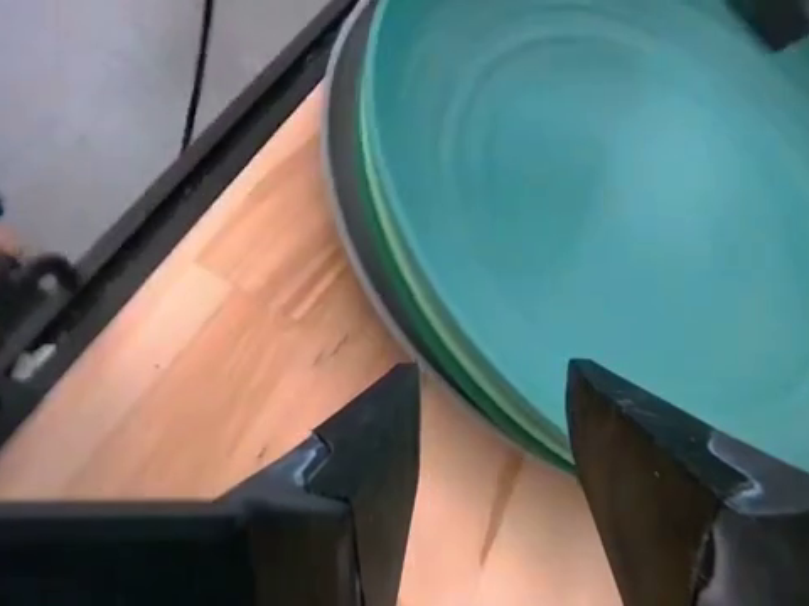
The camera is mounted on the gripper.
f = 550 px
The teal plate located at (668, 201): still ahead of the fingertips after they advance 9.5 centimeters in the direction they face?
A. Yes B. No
A
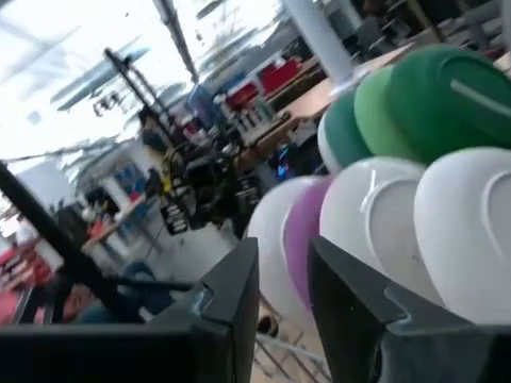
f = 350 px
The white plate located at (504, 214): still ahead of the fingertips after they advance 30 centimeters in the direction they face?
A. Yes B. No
B
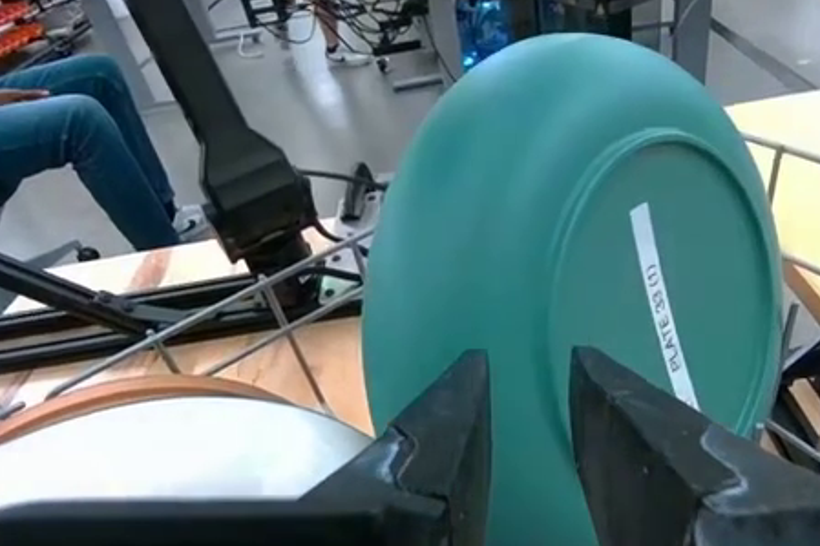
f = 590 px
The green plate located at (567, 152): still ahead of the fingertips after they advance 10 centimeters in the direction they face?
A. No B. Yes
A
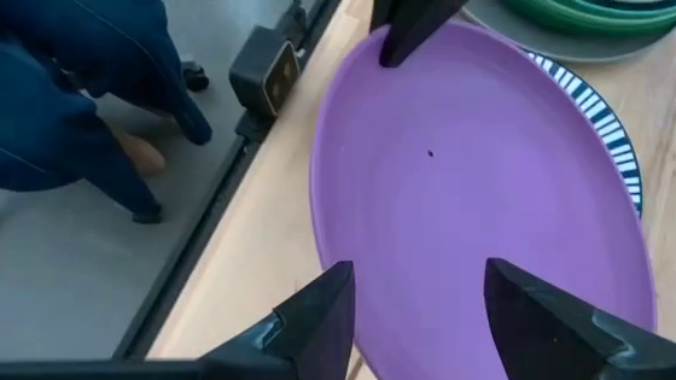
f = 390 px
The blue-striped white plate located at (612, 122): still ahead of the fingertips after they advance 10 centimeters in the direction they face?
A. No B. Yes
B
